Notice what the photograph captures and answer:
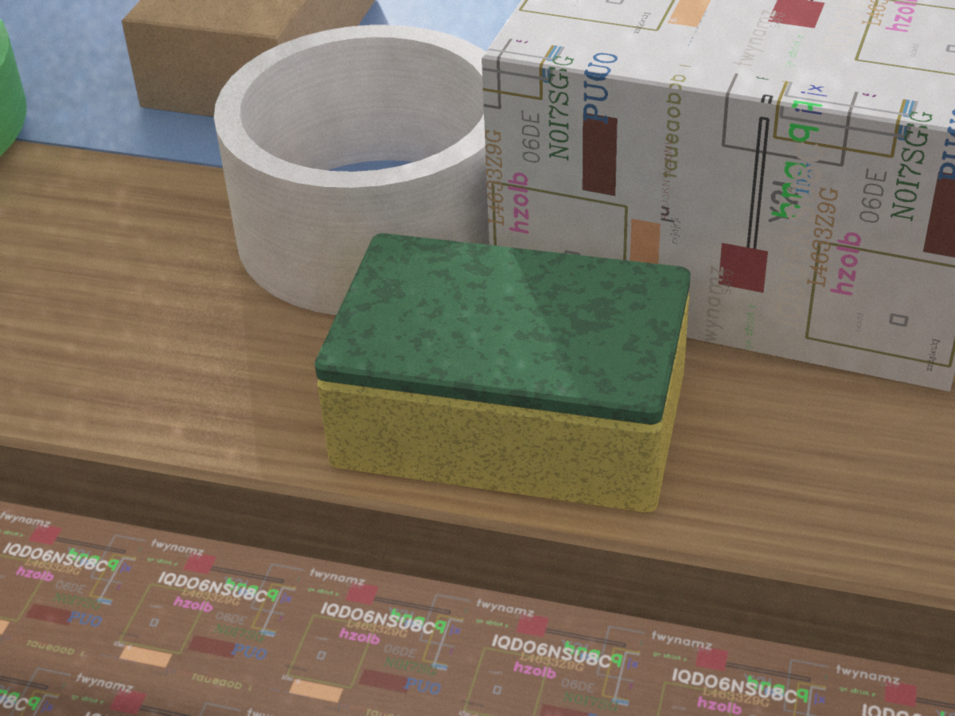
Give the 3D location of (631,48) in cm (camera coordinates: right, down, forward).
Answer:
(4.2, -8.4, 41.4)

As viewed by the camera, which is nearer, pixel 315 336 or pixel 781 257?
pixel 781 257

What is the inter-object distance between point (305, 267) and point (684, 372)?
11.6 cm

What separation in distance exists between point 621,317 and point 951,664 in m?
0.122

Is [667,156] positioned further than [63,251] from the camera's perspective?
No

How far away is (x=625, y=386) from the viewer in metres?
0.384

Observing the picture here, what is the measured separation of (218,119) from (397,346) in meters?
0.111

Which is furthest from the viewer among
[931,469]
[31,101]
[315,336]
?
[31,101]

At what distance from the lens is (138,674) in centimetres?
152.3

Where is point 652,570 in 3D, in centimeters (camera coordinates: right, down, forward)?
(4.5, 5.5, 39.8)

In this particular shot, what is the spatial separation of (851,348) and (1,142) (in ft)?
0.975

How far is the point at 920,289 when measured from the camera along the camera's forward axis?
0.412m

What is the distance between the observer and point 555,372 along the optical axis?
1.275ft

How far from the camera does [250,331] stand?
1.528 ft

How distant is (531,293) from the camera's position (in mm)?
413

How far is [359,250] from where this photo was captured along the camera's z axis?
450 millimetres

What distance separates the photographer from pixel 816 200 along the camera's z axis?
406 mm

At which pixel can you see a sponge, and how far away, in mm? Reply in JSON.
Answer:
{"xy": [507, 370], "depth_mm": 390}
